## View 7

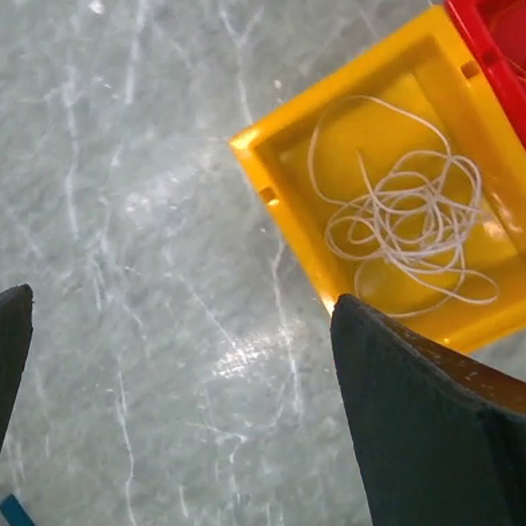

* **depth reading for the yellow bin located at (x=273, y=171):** 28.1 cm
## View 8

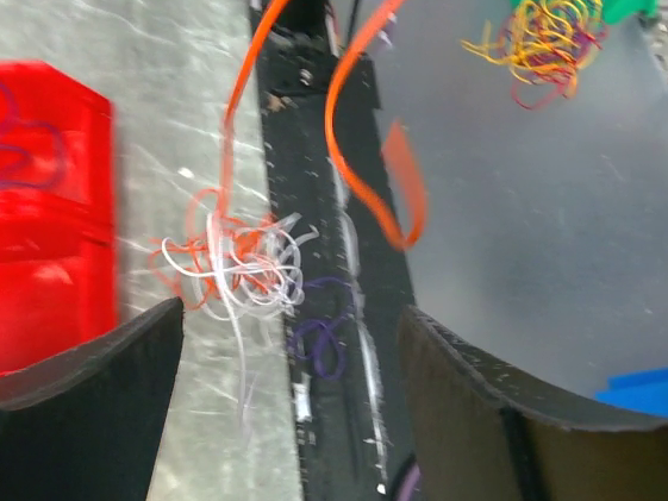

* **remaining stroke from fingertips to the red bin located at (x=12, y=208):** 13.8 cm
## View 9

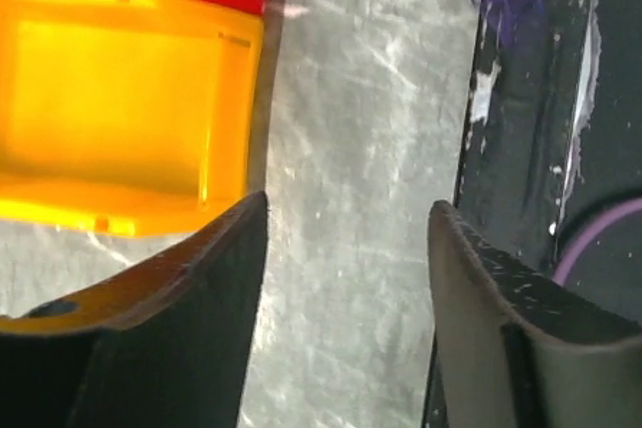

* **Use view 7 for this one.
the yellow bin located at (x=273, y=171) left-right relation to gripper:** right
